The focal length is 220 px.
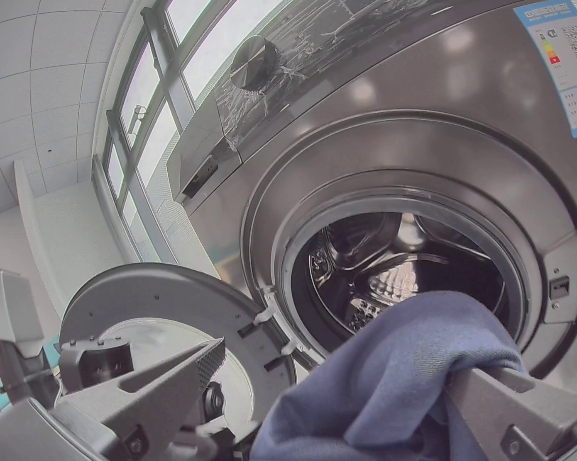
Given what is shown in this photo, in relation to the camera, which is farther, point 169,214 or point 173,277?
point 169,214

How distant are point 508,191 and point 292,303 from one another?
0.30m

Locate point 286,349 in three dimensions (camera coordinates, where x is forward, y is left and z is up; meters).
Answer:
(0.342, 0.008, -0.203)

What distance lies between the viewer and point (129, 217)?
9.937 ft

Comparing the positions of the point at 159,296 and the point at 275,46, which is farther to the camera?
the point at 159,296

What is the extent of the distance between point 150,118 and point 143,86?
13.48 inches

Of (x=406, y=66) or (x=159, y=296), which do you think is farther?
(x=159, y=296)

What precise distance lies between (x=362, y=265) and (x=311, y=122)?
17.77 inches

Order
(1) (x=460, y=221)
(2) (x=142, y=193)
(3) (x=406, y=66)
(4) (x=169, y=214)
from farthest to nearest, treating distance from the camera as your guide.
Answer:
1. (2) (x=142, y=193)
2. (4) (x=169, y=214)
3. (1) (x=460, y=221)
4. (3) (x=406, y=66)

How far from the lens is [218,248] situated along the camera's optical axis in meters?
0.37

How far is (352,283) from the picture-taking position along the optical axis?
0.58 metres

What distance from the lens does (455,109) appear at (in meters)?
0.12

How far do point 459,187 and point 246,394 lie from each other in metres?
0.42

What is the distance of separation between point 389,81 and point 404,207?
0.11 m

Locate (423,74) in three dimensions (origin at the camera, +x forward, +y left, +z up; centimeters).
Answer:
(12.0, -9.7, 12.0)

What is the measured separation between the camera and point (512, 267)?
12.6 centimetres

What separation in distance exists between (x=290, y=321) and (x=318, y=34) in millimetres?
374

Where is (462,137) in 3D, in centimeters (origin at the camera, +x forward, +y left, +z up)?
(12.4, -13.0, 7.3)

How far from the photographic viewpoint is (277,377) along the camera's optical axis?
323 mm

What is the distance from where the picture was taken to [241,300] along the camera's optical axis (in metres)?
0.33

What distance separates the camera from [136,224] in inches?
108.96

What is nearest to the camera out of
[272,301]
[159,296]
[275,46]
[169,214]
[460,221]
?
[460,221]

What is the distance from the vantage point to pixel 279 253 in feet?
0.96
